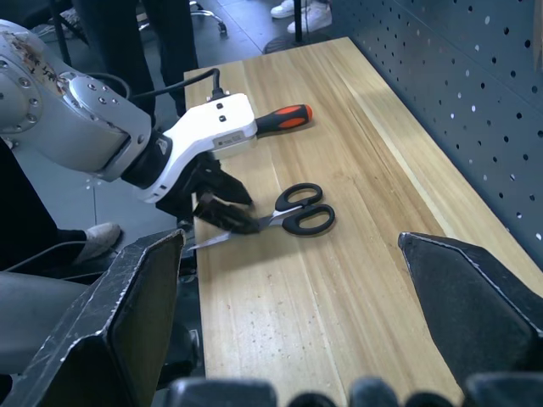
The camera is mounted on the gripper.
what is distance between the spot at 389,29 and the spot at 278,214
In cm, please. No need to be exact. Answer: approx. 31 cm
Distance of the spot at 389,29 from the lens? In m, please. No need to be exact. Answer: approx. 0.45 m
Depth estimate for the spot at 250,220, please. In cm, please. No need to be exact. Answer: approx. 33 cm
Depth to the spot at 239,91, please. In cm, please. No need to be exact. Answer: approx. 51 cm
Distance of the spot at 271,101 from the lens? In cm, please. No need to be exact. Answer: approx. 48 cm
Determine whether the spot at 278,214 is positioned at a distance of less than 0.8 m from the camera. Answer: yes
